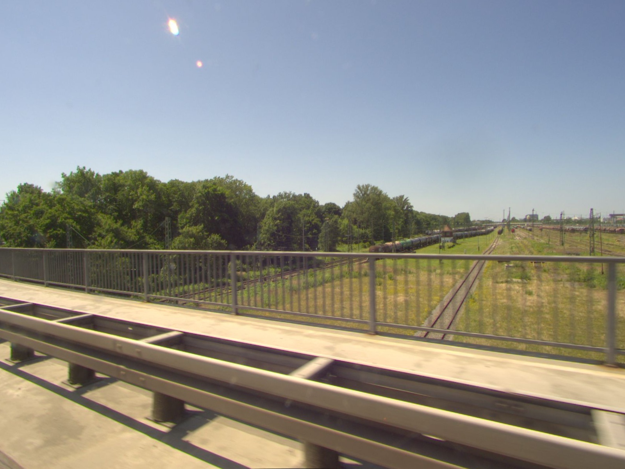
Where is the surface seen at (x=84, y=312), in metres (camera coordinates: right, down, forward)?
(-4.06, 1.34, 6.57)

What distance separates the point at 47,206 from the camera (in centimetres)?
6518

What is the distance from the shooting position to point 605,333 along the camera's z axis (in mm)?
34981

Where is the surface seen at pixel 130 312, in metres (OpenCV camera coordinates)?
(-3.16, 1.30, 6.44)

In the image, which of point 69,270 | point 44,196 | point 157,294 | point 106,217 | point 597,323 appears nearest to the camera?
point 157,294

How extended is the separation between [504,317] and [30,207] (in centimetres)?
7568

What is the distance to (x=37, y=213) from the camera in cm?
6442

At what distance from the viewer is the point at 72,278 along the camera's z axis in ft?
29.9

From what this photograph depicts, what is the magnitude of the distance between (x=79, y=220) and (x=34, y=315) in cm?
7887

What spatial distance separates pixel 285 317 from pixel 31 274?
107 feet

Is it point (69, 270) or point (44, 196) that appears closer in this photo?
point (69, 270)

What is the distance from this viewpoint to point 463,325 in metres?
38.3

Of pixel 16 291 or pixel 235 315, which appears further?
pixel 235 315

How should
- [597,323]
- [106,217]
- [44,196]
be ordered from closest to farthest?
1. [597,323]
2. [44,196]
3. [106,217]

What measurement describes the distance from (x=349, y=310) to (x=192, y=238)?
36.9 meters

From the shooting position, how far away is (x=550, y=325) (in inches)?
1494

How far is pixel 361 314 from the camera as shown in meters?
42.4

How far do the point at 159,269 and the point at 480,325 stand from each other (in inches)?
1460

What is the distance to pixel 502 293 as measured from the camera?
55301 mm

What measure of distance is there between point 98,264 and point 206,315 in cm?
3368

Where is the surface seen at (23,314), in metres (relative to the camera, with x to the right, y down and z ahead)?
(-3.32, 0.88, 4.21)

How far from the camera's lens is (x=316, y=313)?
43474mm

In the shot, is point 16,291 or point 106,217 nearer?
point 16,291
